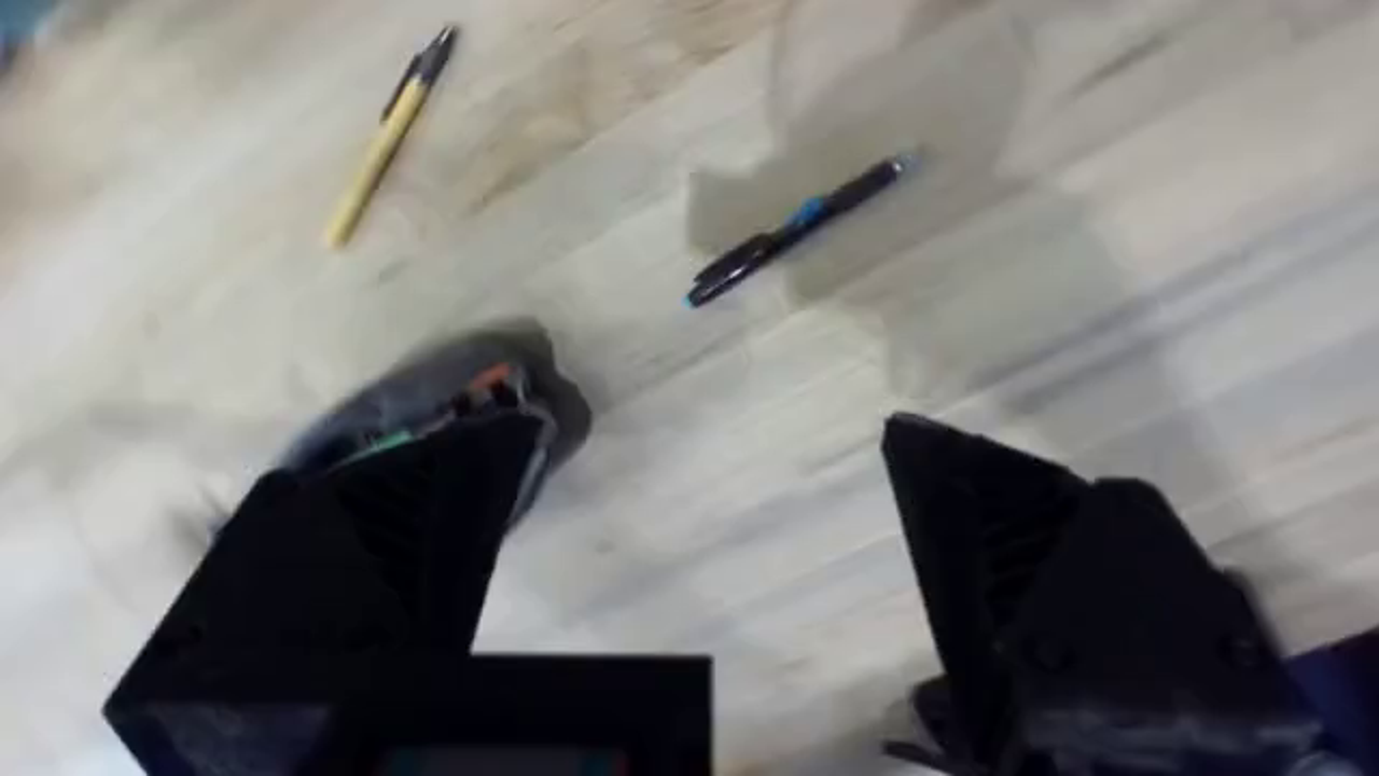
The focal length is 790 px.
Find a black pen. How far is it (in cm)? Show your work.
Position in the image: (748, 257)
Edge pixels: (685, 299), (906, 156)
Size in pixels = sqrt((906 - 685)**2 + (299 - 156)**2) = 263 px
Real size ~ 13.6 cm
Depth = focal length * real size / size in pixels = 790 * 13.6 / 263 = 40.9 cm
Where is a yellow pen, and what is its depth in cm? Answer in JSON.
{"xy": [427, 63], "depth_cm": 41.9}
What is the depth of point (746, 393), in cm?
45.3
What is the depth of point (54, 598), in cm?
58.9
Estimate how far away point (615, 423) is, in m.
0.47
